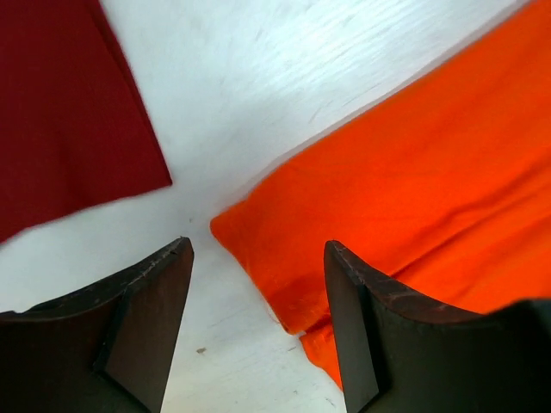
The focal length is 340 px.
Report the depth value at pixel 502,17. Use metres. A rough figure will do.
It's 0.18 metres away.
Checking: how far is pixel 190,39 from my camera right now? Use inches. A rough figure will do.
7 inches, roughly.
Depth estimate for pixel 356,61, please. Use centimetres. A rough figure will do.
Looks like 19 centimetres.
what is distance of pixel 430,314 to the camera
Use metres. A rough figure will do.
That's 0.07 metres.
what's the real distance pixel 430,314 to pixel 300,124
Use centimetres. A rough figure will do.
They're about 15 centimetres apart.
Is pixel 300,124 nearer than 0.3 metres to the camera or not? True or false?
true
